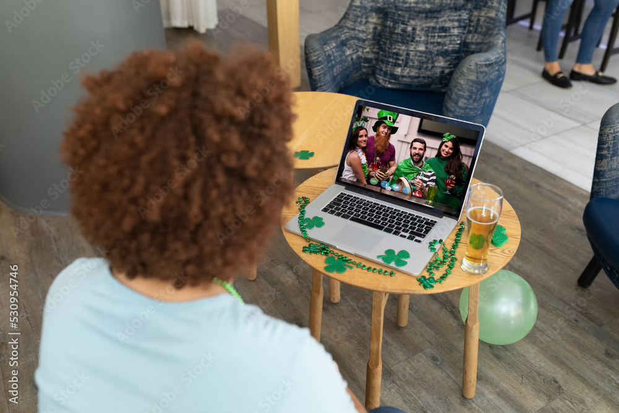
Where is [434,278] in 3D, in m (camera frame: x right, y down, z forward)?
(0.30, 0.17, 1.20)

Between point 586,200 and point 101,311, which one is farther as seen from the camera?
point 586,200

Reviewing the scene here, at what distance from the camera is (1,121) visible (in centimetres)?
207

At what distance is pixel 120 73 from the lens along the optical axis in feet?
2.04

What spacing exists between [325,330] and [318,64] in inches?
46.7

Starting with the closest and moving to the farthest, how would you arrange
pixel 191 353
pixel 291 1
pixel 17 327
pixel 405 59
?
pixel 191 353, pixel 17 327, pixel 405 59, pixel 291 1

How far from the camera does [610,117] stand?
1682mm

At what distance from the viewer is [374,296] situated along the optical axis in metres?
1.30

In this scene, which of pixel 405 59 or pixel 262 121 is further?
pixel 405 59

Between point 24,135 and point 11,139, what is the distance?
7cm

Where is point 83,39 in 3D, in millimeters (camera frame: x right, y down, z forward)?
(-867, -638, 1930)

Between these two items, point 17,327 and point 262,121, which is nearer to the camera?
point 262,121

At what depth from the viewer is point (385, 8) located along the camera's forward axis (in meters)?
2.38

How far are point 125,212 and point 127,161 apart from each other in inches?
2.5

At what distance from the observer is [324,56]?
2.29m

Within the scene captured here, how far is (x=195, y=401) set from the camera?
23.2 inches

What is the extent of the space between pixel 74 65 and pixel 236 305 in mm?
1712

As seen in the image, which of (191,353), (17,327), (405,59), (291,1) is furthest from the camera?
(291,1)

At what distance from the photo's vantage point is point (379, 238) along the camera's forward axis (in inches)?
51.3

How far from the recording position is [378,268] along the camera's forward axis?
4.03 feet

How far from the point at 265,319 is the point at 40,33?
174 cm

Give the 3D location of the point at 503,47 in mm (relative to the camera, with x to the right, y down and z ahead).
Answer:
(847, -695, 2199)

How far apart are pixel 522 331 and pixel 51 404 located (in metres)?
1.40
